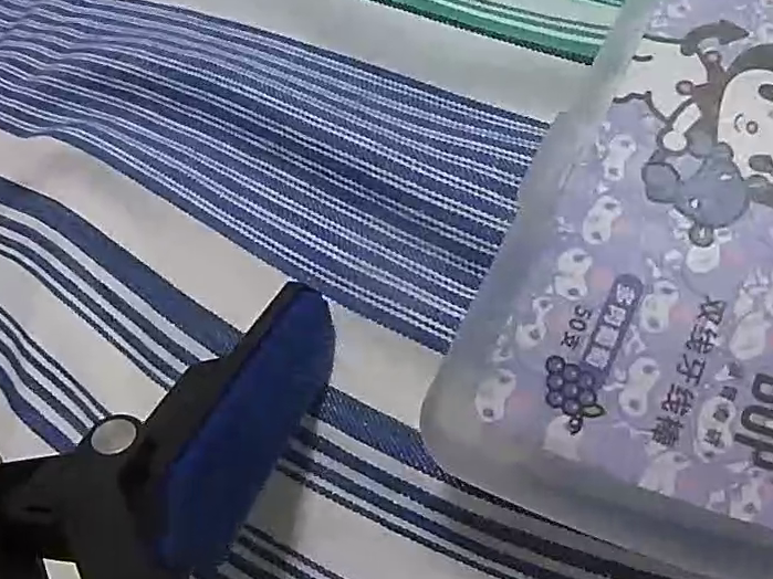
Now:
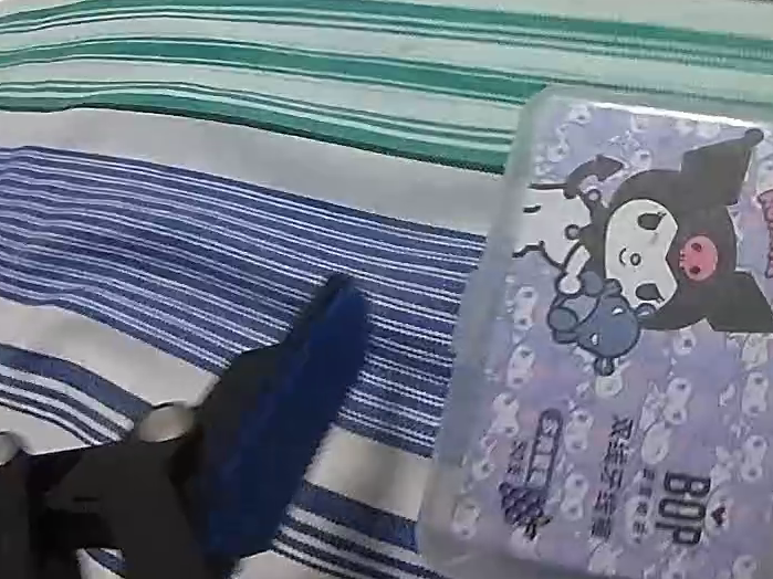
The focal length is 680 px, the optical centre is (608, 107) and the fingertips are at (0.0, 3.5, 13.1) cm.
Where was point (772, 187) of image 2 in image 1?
out of view
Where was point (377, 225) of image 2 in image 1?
[430, 97]
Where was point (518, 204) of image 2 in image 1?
[626, 52]
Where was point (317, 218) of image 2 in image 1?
[364, 81]
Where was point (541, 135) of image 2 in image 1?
out of view
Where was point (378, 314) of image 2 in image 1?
[417, 183]
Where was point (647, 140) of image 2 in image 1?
out of view
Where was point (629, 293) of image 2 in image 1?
[741, 162]
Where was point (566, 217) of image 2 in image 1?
[680, 72]
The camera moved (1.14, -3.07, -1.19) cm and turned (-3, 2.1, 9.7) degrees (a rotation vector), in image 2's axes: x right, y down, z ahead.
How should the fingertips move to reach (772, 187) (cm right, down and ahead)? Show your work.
Match in image 1: out of view, so can't triangulate
Depth ≈ 11.3 cm
Right of the camera = (x − centre x) × depth / focal length = (772 − 608) × 11.3 / 680 = 2.7 cm
Down from the camera = (y − centre y) × depth / focal length = (187 − 107) × 11.3 / 680 = 1.3 cm
From the fingertips = (right, down, depth) − fingertips = (2.7, 1.3, 11.3) − (0.0, 3.5, 13.1) = (2.7, -2.2, -1.8) cm
Between the fingers? no
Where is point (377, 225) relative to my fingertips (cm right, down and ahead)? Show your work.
Match in image 1: (430, 97)
Lens distortion: small
Corrected for the turn = (430, 97) rotated by (3, -2.1, -9.7) degrees = (401, 94)
Shift in y = 94 − 225 = -131 px
Pixels from centre = 94 − 107 = -13 px
Depth = (focal length × move down − pixels from centre × move ahead) / shift = (680 × (-3.07) − (-13) × (-1.19)) / (-131) = (-2087.6 − 15.47) / (-131) = -2103.07 / (-131) = 16.1 cm
Right of the camera ≈ -5.8 cm
Down from the camera ≈ 3.0 cm
From the fingertips = (right, down, depth) − fingertips = (-5.8, 3.0, 16.1) − (0.0, 3.5, 13.1) = (-5.8, -0.5, 3.0) cm
Between the fingers? no
